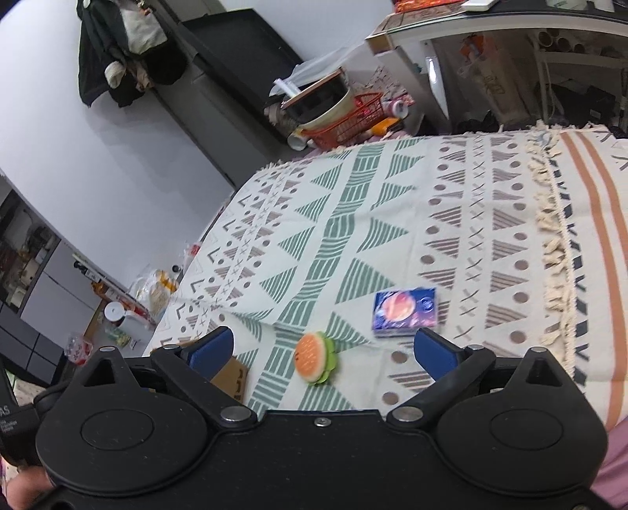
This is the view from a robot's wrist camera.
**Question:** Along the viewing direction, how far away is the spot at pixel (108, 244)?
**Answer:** 1.190m

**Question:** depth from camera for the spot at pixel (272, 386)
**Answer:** 0.360m

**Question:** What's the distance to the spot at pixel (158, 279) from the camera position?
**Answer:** 1.267m

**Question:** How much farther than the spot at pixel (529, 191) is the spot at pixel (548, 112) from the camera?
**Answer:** 0.221m

